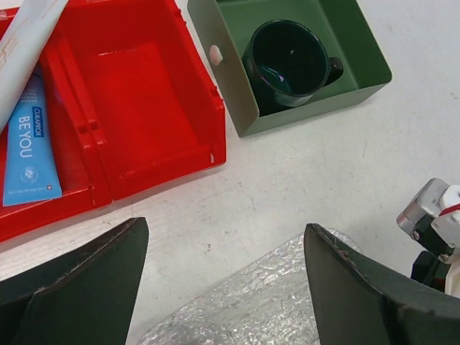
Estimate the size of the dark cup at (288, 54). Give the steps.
Real size ≈ 9.2 cm
Opposite edges: (277, 20), (305, 103)
Apparent size = √((305 - 277)² + (103 - 20)²) = 88 px
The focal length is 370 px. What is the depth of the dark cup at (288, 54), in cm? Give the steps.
Distance from the camera = focal length · real size / apparent size = 370 · 9.2 / 88 = 38.7 cm
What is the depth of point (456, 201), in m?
0.22
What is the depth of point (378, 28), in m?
0.54
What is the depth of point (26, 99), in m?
0.33
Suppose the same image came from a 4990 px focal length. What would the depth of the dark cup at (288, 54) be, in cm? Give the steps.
Distance from the camera = focal length · real size / apparent size = 4990 · 9.2 / 88 = 521.7 cm
